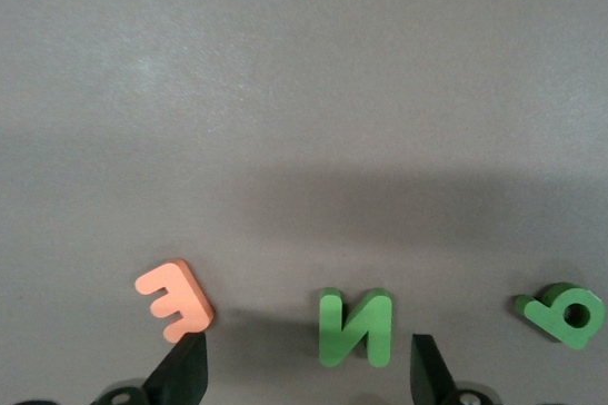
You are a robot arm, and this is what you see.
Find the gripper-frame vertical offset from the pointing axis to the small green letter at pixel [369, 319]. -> 1.3 cm up.
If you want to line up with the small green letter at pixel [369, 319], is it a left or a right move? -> Right.
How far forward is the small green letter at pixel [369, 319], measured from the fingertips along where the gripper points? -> 1.5 cm.
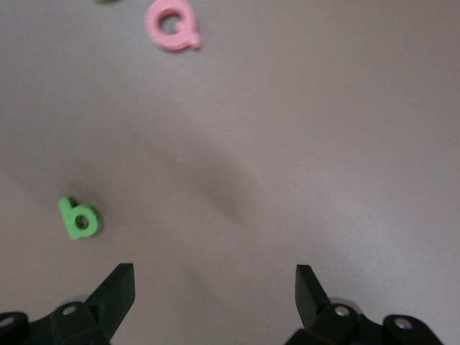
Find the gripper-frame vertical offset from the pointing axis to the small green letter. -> 2.5 cm up.
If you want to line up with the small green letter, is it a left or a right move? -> Left.
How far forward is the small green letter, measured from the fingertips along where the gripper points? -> 5.1 cm.
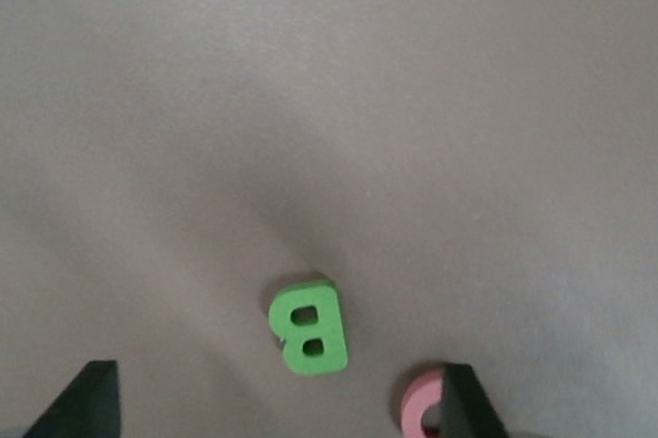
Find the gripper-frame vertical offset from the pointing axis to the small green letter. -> 0.8 cm up.
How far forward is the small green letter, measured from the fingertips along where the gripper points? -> 5.0 cm.
